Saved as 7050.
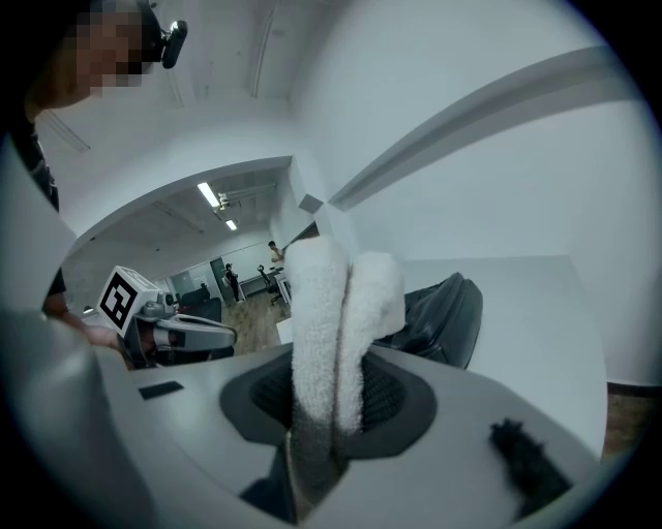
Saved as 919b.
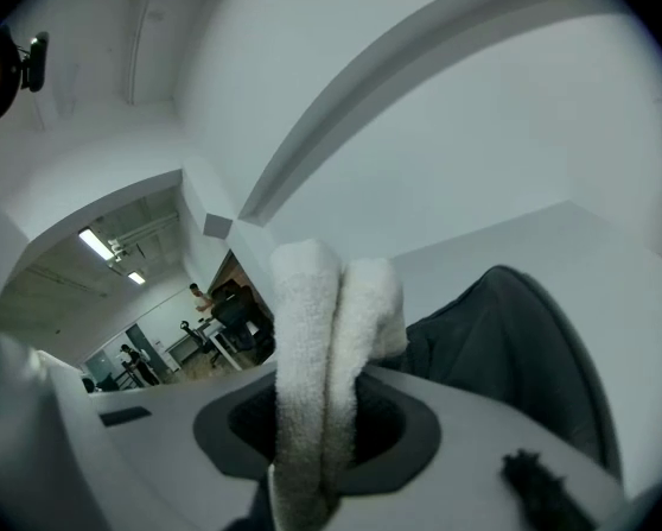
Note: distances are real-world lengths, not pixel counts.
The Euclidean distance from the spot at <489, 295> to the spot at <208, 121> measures 6 ft.
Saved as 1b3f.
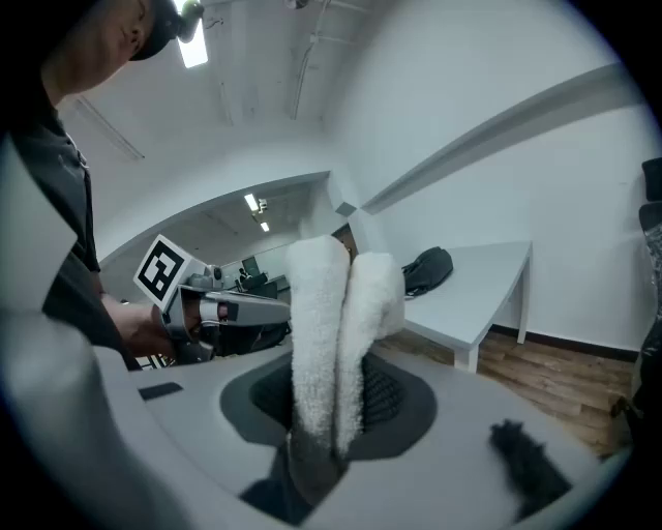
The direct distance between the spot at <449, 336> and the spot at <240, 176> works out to 8 ft.
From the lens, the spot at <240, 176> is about 5 ft away.
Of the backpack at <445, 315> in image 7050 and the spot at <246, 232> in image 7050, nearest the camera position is the backpack at <445, 315> in image 7050.
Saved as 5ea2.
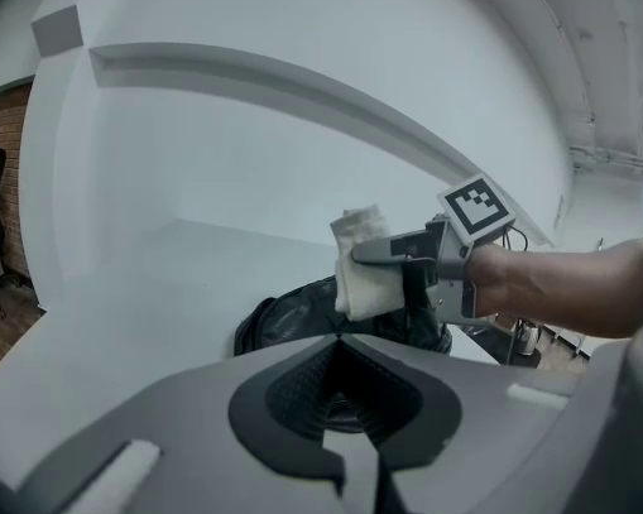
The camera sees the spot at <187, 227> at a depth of 2 ft.
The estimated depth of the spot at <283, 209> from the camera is 3 ft.
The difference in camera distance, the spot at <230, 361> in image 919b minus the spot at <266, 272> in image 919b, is 2 ft.
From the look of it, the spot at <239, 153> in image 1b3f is 5 ft from the camera.
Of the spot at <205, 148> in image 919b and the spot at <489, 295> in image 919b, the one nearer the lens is the spot at <489, 295> in image 919b.
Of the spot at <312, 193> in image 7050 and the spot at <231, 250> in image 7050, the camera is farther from the spot at <231, 250> in image 7050.
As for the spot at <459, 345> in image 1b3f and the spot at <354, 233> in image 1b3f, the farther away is the spot at <354, 233> in image 1b3f.
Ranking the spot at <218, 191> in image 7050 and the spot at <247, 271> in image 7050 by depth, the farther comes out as the spot at <247, 271> in image 7050.
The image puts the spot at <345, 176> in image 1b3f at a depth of 7 ft.
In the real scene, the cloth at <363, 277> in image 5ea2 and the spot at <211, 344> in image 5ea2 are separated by 1 ft, point to point.
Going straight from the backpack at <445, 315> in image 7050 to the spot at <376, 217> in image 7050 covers 4 ft.
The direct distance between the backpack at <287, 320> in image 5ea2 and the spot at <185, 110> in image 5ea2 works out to 3 ft.
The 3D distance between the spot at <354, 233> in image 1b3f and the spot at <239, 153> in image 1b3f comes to 6 ft.
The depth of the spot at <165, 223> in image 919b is 8 ft.
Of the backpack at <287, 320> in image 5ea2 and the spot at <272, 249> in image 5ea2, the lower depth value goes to the backpack at <287, 320> in image 5ea2.
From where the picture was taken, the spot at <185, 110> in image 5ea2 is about 2 ft away.
